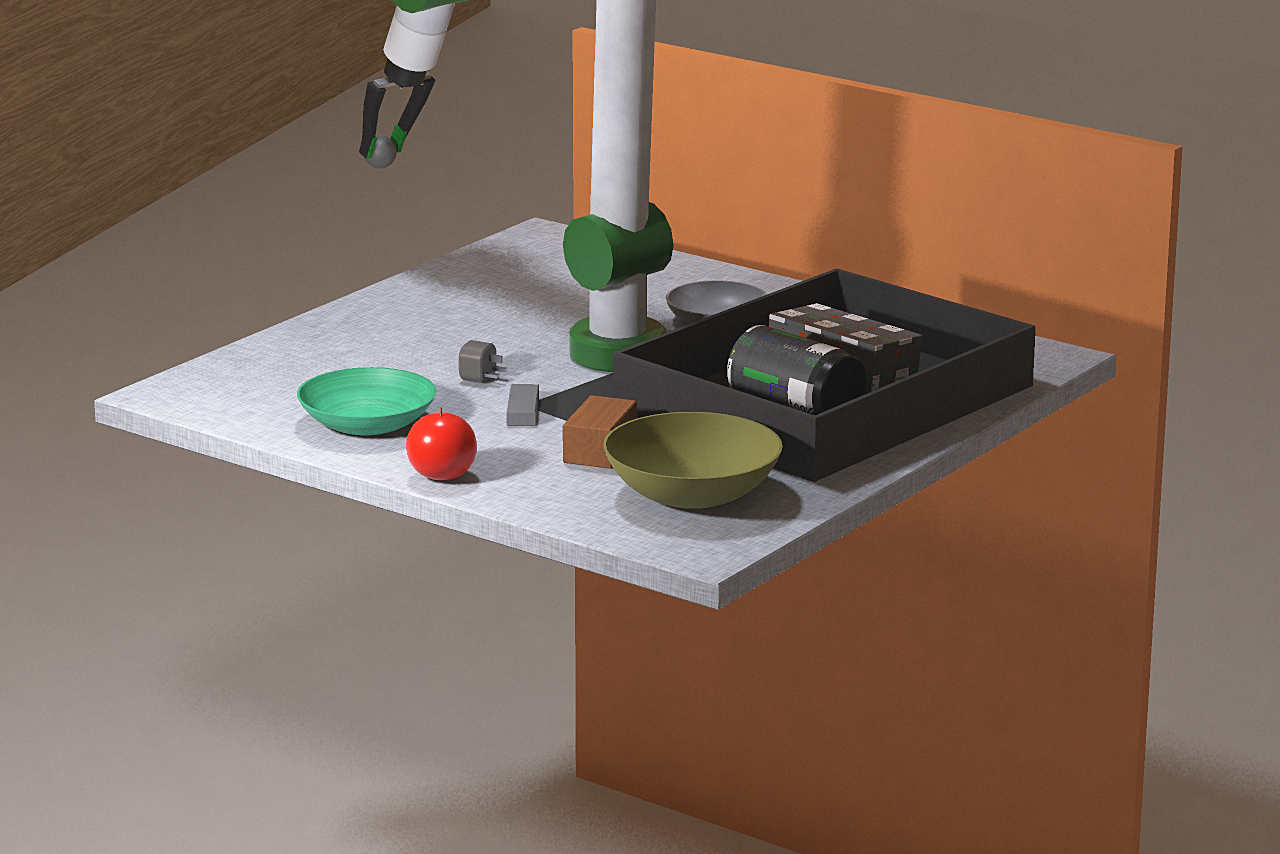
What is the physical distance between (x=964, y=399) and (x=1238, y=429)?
8.069 ft

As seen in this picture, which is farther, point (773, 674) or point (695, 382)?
point (773, 674)

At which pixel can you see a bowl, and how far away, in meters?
(692, 457), 3.932 meters

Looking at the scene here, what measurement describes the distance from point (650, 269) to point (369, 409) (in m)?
0.38

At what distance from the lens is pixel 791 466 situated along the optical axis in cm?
392.3

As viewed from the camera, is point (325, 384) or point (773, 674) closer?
point (325, 384)

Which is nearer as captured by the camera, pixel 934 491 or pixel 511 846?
pixel 934 491

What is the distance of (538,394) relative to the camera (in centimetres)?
412.3

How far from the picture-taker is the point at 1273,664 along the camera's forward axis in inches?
217.47

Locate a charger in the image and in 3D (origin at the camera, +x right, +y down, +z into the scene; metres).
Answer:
(479, 362), at (-0.187, -0.075, 4.162)

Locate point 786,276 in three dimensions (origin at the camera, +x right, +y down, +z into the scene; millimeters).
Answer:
(192, -197, 4666)

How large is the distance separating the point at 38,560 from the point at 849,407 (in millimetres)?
2322

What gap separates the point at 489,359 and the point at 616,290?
171 millimetres

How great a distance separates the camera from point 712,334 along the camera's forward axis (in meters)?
4.18

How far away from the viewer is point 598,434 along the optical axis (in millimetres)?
3928

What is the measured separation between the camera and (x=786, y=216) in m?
4.64

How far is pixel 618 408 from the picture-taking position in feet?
13.06

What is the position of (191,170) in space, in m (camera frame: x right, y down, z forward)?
(-0.978, -0.559, 7.778)

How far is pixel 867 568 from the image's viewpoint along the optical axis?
4732mm
